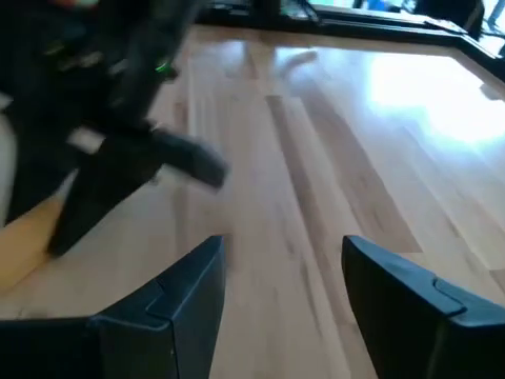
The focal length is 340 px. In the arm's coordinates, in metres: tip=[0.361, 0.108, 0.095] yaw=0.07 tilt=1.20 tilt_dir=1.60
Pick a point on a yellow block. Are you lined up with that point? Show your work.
Yellow block: at (2, 259)
Where the gripper would land if lowered vertically: (254, 375)
Offset right in the image ~ -0.147 m
Offset up in the image ~ 0.048 m
Image right, in the arm's axes = (cos(yaw), sin(yaw)) = (cos(0.07), sin(0.07)) = (0.998, 0.070)
Image up, in the arm's axes = (-sin(yaw), cos(yaw)) = (-0.070, 0.998)
Move = offset right * image right + offset up * image up = -0.147 * (0.998, 0.070) + 0.048 * (-0.070, 0.998) = (-0.150, 0.038) m
New position = tip + move = (0.361, 0.108) + (-0.150, 0.038) = (0.211, 0.146) m
Length of the move = sqrt((-0.150)**2 + 0.038**2) = 0.155 m
Lined up (within 0.02 m)? 0.155 >= 0.02, so no
